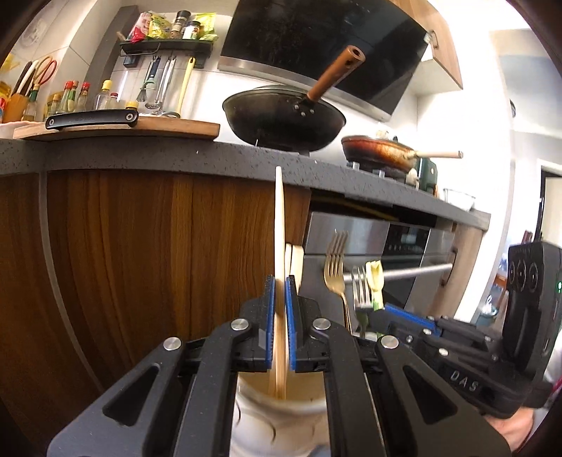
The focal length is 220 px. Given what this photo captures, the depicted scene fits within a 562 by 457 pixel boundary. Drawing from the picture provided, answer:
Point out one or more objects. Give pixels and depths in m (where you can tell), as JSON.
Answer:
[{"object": "long pale wooden chopstick", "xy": [279, 225]}, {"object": "cream ceramic holder", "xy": [281, 404], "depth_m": 0.082}]

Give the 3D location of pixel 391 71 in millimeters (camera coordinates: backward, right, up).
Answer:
(-732, 553, 776)

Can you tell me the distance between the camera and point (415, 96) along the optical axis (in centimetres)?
104.7

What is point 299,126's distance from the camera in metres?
0.478

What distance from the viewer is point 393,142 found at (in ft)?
2.057

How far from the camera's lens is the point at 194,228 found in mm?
302

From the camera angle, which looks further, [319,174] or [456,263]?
[456,263]

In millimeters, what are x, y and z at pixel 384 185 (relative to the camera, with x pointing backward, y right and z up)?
(-363, 198, 84)

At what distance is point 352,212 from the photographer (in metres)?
0.412

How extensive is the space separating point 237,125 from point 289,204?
12.79 inches

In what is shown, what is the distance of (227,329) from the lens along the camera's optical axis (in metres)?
0.076

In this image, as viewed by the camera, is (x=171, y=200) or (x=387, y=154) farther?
(x=387, y=154)

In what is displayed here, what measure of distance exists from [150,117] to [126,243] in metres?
0.188

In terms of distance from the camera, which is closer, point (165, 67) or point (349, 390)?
point (349, 390)

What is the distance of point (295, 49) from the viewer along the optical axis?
2.108 feet

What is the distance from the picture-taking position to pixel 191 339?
1.139 ft

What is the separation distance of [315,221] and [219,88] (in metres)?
0.738

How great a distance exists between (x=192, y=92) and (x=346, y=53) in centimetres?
69.8
